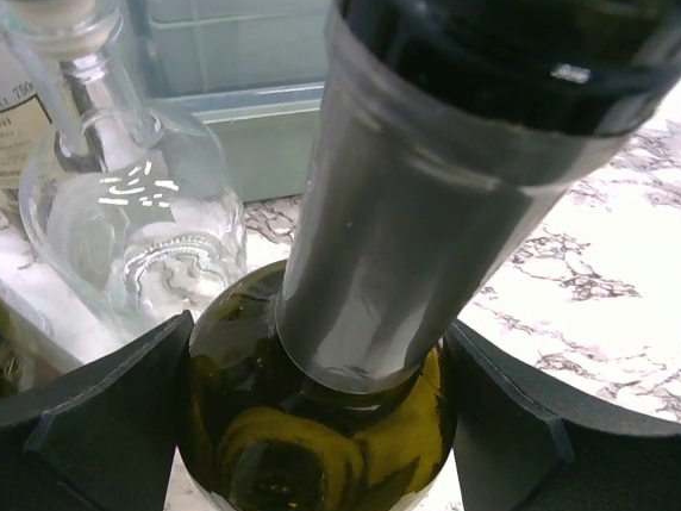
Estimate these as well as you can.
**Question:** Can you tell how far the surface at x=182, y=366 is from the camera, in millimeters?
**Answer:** 123

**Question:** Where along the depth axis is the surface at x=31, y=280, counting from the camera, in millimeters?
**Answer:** 316

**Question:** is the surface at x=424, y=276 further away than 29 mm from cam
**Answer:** Yes

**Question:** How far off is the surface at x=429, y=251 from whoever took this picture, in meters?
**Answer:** 0.063

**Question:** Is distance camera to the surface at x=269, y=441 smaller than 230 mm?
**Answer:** Yes

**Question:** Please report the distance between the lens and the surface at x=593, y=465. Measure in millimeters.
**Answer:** 57

